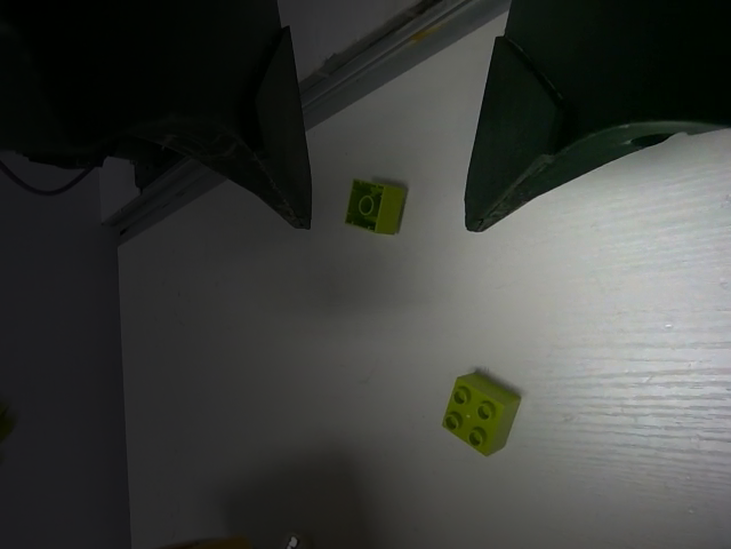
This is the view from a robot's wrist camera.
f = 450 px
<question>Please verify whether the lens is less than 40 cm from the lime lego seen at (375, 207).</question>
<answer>yes</answer>
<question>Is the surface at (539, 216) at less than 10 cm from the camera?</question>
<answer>no</answer>
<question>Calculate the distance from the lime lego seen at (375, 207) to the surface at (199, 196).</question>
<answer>about 30.3 cm</answer>
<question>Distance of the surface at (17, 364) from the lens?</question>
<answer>about 65.4 cm</answer>
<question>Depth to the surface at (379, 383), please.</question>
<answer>about 31.6 cm</answer>
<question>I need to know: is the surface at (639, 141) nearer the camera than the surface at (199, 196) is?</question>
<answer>yes</answer>
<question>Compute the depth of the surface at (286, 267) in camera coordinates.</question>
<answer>about 39.7 cm</answer>
